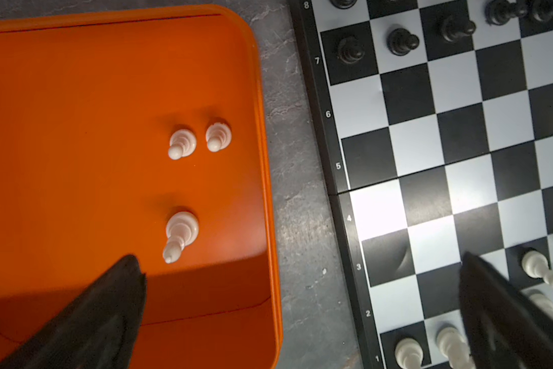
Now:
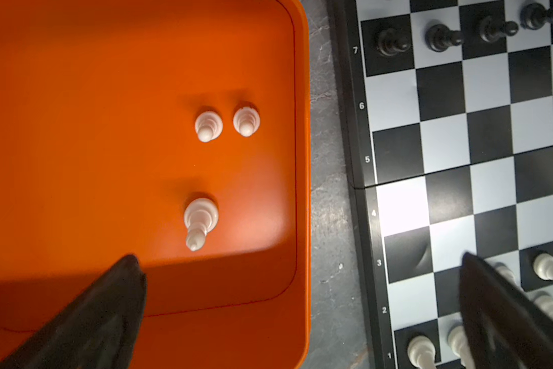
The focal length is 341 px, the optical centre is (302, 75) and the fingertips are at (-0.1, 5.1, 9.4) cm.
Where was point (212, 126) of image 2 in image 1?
[183, 144]
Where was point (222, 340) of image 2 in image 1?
[204, 347]
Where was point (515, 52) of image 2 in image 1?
[483, 49]
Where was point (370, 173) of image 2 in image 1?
[343, 179]
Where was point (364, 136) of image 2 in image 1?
[333, 143]
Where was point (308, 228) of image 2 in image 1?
[274, 237]
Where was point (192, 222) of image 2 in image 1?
[172, 235]
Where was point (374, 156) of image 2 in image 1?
[345, 163]
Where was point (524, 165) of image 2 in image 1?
[502, 162]
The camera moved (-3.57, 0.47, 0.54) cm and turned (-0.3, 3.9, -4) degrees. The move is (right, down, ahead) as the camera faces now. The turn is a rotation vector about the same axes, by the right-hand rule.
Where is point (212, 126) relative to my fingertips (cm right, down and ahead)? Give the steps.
Match in image 1: (183, 144)
Lens distortion: small
Without the rotation = (183, 144) rotated by (0.3, -3.9, 4) degrees = (152, 134)
Disparity in x = 152 − 212 = -60 px
Pixels from centre = 152 − 302 = -150 px
Depth = (focal length × move right − pixels from centre × move ahead) / disparity = (341 × (-3.57) − (-150) × 0.54) / (-60) = (-1217.37 − (-81)) / (-60) = -1136.37 / (-60) = 18.9 cm
Right of the camera = (x − centre x) × depth / focal length = (212 − 302) × 18.9 / 341 = -5.0 cm
Down from the camera = (y − centre y) × depth / focal length = (126 − 75) × 18.9 / 341 = 2.8 cm
From the fingertips = (right, down, depth) − fingertips = (-5.0, 2.8, 18.9) − (-0.1, 5.1, 9.4) = (-4.9, -2.3, 9.5) cm
Between the fingers? no
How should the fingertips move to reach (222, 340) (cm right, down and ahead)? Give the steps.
Match in image 1: (204, 347)
Lens distortion: small
Without the rotation = (204, 347) rotated by (0.3, -3.9, 4) degrees = (160, 342)
Disparity in x = 160 − 222 = -62 px
Pixels from centre = 160 − 302 = -142 px
Depth = (focal length × move right − pixels from centre × move ahead) / disparity = (341 × (-3.57) − (-142) × 0.54) / (-62) = (-1217.37 − (-76.68)) / (-62) = -1140.69 / (-62) = 18.4 cm
Right of the camera ≈ -4.4 cm
Down from the camera ≈ 13.4 cm
From the fingertips = (right, down, depth) − fingertips = (-4.4, 13.4, 18.4) − (-0.1, 5.1, 9.4) = (-4.3, 8.3, 9.0) cm
Between the fingers? no
